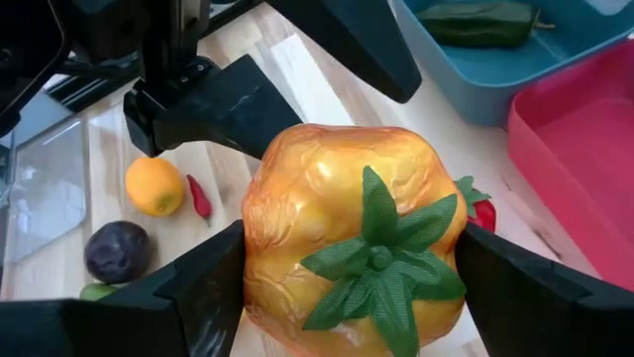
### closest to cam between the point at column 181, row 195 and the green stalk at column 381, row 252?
The green stalk at column 381, row 252.

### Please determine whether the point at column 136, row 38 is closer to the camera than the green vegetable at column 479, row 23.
Yes.

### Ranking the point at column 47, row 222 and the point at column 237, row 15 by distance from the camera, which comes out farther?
The point at column 237, row 15.

